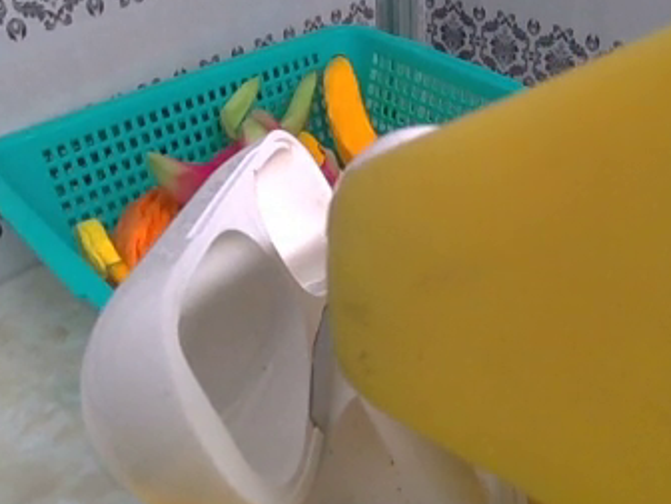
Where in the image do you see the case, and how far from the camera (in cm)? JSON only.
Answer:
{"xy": [212, 359], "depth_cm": 6.7}

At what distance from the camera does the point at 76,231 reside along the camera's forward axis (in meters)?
0.496

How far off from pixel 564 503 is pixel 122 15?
0.604 metres

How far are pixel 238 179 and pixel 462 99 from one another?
0.560 metres

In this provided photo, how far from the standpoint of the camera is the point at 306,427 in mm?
73

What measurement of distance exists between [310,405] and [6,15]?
1.746 feet

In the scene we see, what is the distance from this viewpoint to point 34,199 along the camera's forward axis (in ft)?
1.875

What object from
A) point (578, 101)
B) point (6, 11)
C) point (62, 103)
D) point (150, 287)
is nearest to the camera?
point (578, 101)

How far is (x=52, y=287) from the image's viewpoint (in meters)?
0.594

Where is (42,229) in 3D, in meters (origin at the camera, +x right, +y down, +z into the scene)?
(-0.168, -0.013, 0.464)

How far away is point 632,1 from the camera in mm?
616

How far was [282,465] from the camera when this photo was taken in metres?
0.067

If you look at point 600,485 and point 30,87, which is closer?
point 600,485

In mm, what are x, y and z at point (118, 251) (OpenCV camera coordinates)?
(-139, -1, 518)

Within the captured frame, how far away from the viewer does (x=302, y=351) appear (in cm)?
7.9

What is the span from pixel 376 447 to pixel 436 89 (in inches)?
23.18

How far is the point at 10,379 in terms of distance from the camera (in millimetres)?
520

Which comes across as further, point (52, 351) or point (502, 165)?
point (52, 351)
